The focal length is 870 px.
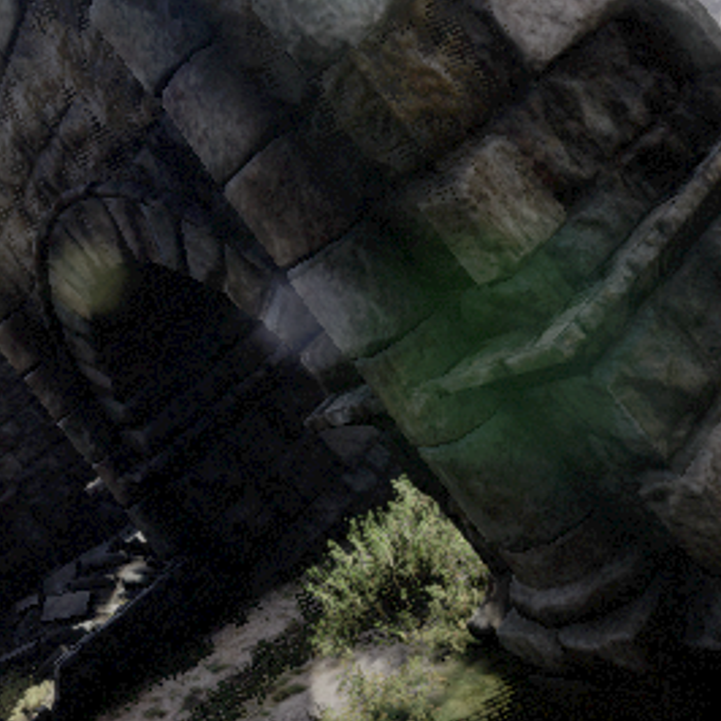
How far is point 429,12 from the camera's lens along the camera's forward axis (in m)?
4.54

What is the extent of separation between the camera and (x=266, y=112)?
4622mm

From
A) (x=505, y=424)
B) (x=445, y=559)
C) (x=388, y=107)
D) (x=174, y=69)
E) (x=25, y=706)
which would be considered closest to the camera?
(x=388, y=107)

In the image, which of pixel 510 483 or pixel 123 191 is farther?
pixel 123 191

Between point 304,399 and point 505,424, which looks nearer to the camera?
point 505,424

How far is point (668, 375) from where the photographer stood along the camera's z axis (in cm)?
482

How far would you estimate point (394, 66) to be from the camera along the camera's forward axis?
4.22 m

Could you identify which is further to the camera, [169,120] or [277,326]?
[277,326]

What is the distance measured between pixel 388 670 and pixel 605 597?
6.56 ft

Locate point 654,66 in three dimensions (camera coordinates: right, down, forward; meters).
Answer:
(1.65, -1.74, 5.41)

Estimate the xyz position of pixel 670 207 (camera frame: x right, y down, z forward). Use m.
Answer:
(1.52, -0.81, 4.81)

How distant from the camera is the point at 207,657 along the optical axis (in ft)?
27.0

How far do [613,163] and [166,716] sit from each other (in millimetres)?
5620

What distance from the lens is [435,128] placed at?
4.27m

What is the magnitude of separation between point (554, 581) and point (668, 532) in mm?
659

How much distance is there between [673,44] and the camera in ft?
18.2

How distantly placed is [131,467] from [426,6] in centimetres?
645

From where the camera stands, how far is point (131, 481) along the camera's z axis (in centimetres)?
916

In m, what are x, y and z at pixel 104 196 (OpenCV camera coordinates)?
(-1.92, -1.23, 6.17)

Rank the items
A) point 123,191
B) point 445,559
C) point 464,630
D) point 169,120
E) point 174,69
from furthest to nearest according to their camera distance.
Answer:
1. point 445,559
2. point 464,630
3. point 123,191
4. point 169,120
5. point 174,69

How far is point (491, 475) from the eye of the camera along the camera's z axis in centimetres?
502

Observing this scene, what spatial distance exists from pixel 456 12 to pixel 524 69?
0.47 metres

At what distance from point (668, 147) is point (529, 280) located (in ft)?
4.79
